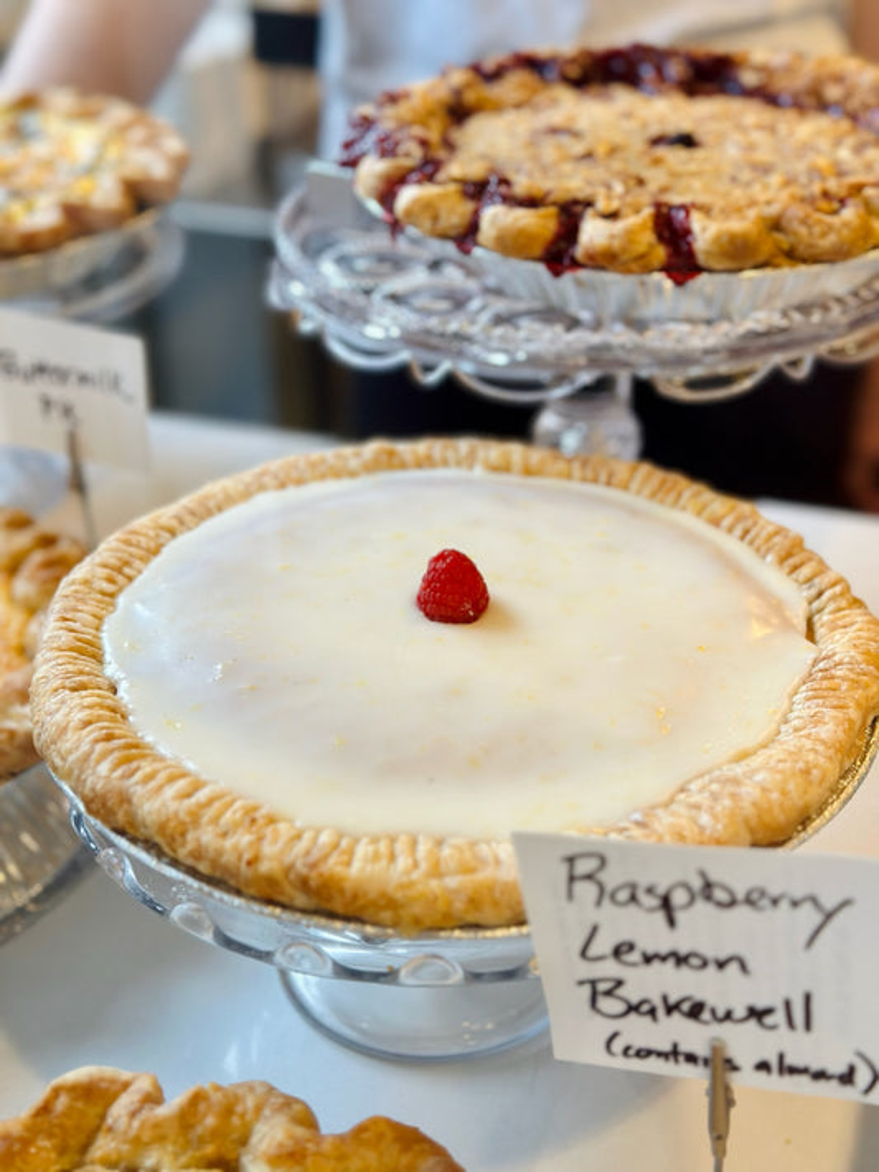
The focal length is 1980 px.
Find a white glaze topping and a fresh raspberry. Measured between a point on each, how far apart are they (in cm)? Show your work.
White glaze topping: at (455, 703), depth ~ 57.1 cm
Fresh raspberry: at (452, 589), depth ~ 59.5 cm
Offset across the image ~ 3.3 cm
Depth offset = 59.5 - 57.1 = 2.4 cm
Distance = sqrt(offset across the image**2 + depth offset**2) = sqrt(3.3**2 + 2.4**2) = 4.1 cm
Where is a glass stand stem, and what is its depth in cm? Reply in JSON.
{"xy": [592, 421], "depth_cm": 80.2}
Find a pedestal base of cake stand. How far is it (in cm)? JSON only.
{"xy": [419, 1017], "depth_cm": 60.8}
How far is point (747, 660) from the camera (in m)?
0.593
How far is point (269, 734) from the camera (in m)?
0.564
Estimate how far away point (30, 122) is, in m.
0.987
